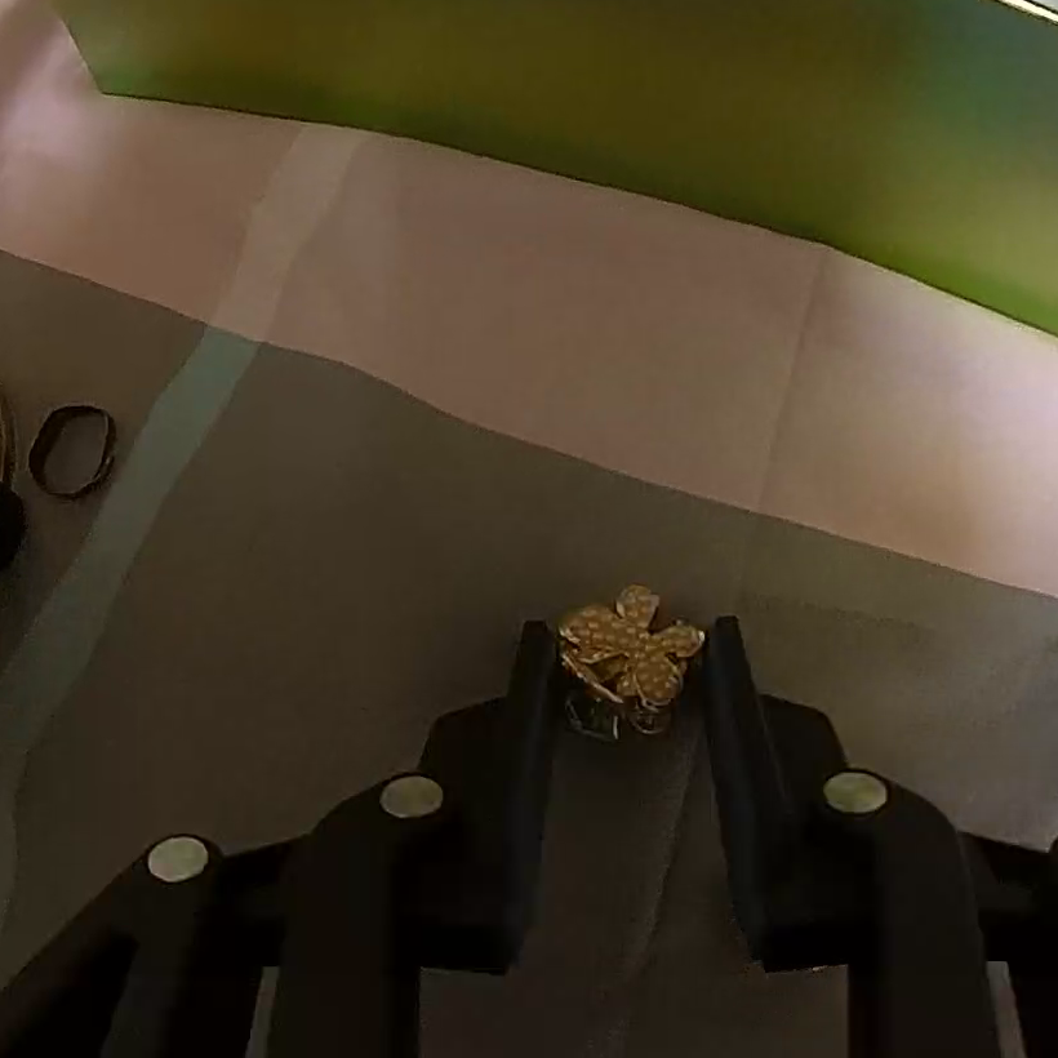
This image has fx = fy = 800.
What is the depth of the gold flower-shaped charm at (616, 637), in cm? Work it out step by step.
Real span ≈ 2.0 cm
Endpoints: (579, 607), (680, 688)
Apparent span = √((680 − 579)² + (688 − 607)²) = 129 px
Depth = focal length × real span ÷ apparent span = 800 × 2.0 ÷ 129 = 12.4 cm
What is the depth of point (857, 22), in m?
0.109
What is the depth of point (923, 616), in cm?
13.0
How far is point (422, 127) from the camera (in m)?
0.162
